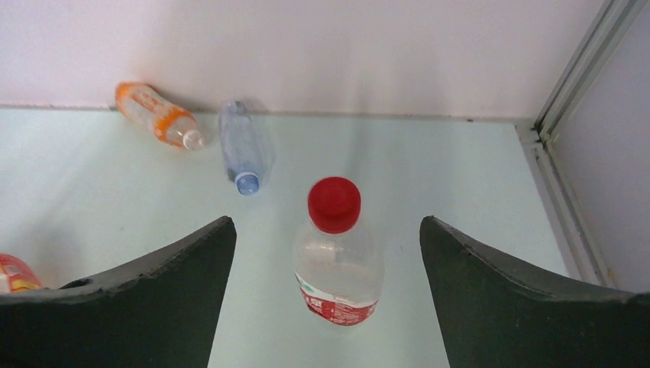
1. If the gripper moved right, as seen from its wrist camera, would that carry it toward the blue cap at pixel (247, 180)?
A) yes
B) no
B
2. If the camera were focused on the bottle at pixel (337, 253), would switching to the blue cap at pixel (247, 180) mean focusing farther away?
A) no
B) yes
B
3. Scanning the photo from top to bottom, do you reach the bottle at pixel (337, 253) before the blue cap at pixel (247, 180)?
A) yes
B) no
B
